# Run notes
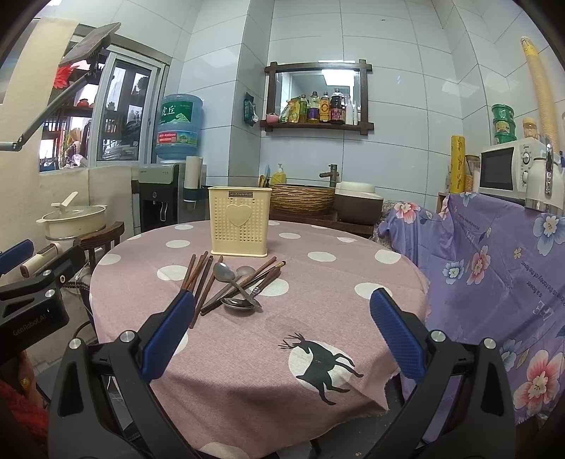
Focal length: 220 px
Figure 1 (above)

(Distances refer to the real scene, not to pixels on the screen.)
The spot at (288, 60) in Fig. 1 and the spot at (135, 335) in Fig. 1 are 1825 millimetres apart.
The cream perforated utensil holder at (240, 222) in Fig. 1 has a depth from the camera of 481 millimetres.
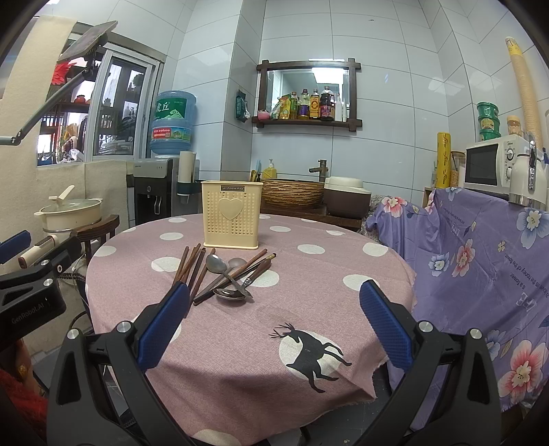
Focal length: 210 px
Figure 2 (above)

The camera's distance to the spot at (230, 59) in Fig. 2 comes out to 1029 millimetres.
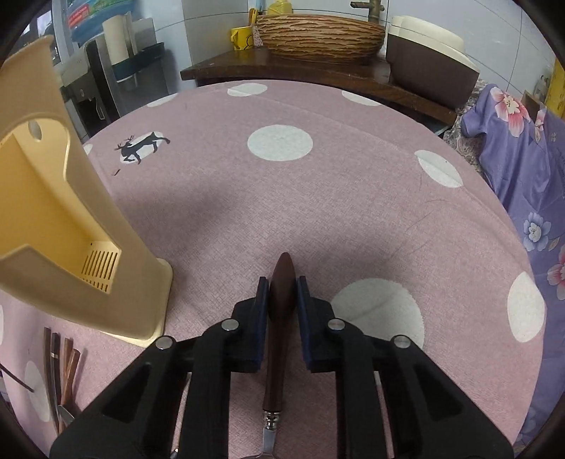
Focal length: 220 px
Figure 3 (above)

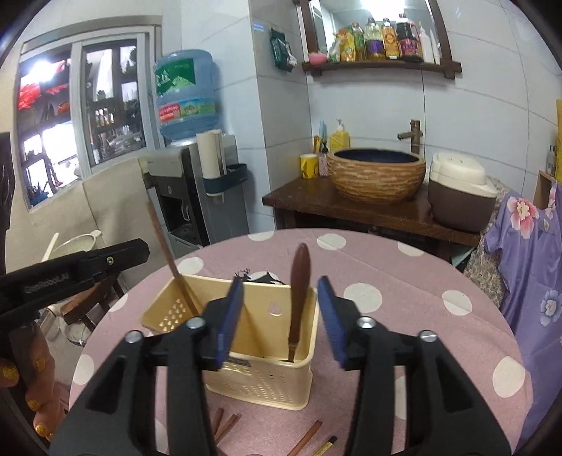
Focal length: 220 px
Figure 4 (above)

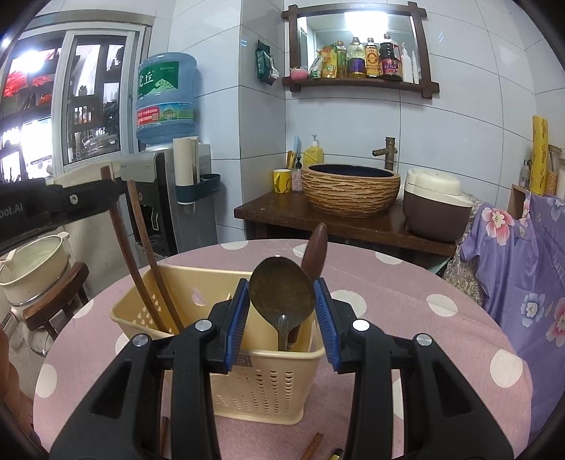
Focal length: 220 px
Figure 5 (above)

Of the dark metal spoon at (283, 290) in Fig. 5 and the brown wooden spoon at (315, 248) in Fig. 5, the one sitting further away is the brown wooden spoon.
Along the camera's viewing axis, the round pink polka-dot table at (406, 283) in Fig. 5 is 370 millimetres out.
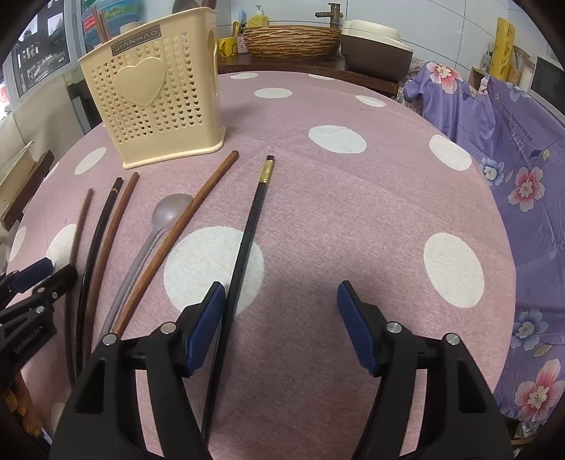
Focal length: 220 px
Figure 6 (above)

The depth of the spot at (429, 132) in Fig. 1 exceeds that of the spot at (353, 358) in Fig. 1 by 909 millimetres.
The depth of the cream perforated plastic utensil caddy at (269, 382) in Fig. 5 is 112 millimetres.
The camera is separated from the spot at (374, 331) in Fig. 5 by 72 millimetres.
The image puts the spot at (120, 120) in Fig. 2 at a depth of 970 millimetres.
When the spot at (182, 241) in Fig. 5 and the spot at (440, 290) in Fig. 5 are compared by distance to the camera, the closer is the spot at (440, 290) in Fig. 5.
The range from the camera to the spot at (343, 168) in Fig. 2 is 1355 millimetres.
